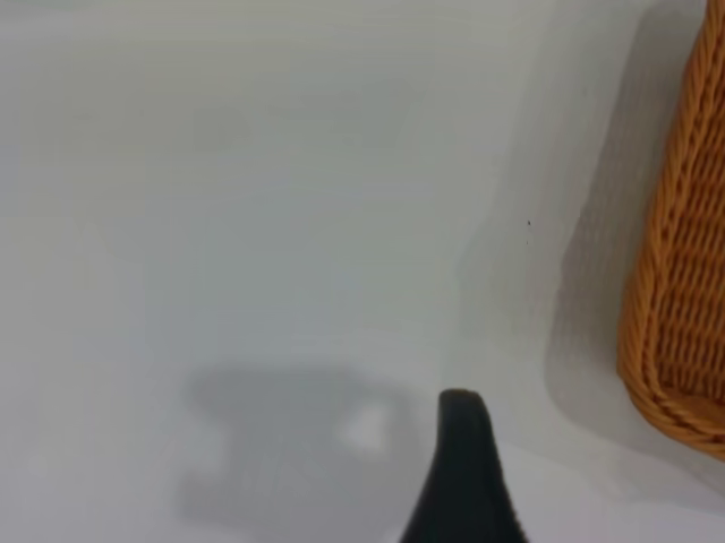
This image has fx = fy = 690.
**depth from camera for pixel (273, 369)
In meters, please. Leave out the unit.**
0.411

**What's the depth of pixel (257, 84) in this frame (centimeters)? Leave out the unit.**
44.9

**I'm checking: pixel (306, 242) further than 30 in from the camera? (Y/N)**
N

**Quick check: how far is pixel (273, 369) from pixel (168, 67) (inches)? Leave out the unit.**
8.1

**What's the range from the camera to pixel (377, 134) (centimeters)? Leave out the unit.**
44.7

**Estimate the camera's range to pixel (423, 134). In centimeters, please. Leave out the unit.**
44.9

